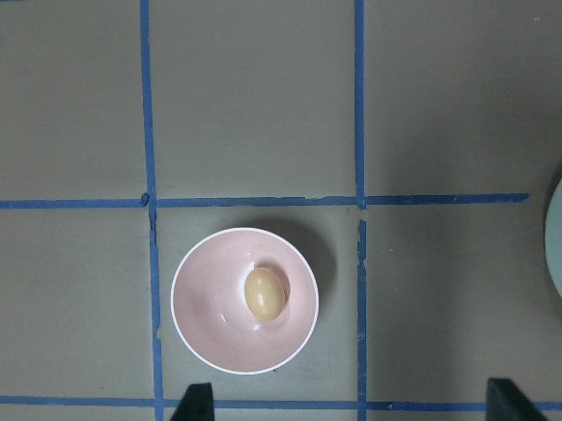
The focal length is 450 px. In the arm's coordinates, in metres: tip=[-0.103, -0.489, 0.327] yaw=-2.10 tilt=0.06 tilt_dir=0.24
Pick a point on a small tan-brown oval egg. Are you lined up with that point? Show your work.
Small tan-brown oval egg: pixel (265, 294)
Spot straight below the gripper: (337, 261)
Gap right in the image ≈ -0.079 m
Gap up in the image ≈ -0.030 m
Image right, in the arm's axes = (cos(yaw), sin(yaw)) = (cos(-2.10), sin(-2.10)) = (-0.505, -0.863)
Image up, in the arm's axes = (-sin(yaw), cos(yaw)) = (0.863, -0.505)
Move = gap right × image right + gap up × image up = -0.079 × (-0.505, -0.863) + (-0.030) × (0.863, -0.505) = (0.014, 0.083) m
Target = tip + move = (-0.103, -0.489) + (0.014, 0.083) = (-0.089, -0.406) m
Distance to move = √(0.014² + 0.083²) = 0.084 m
Lined up (within 0.02 m)? 0.084 ≥ 0.02, so no
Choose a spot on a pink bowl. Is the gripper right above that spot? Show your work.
Pink bowl: pixel (217, 327)
Spot straight below the gripper: (337, 261)
Gap right in the image ≈ -0.133 m
Gap up in the image ≈ -0.067 m
Image right, in the arm's axes = (cos(yaw), sin(yaw)) = (cos(-2.10), sin(-2.10)) = (-0.505, -0.863)
Image up, in the arm's axes = (-sin(yaw), cos(yaw)) = (0.863, -0.505)
Move = gap right × image right + gap up × image up = -0.133 × (-0.505, -0.863) + (-0.067) × (0.863, -0.505) = (0.009, 0.149) m
Target = tip + move = (-0.103, -0.489) + (0.009, 0.149) = (-0.094, -0.340) m
Distance to move = √(0.009² + 0.149²) = 0.149 m
Lined up (within 0.02 m)? 0.149 ≥ 0.02, so no
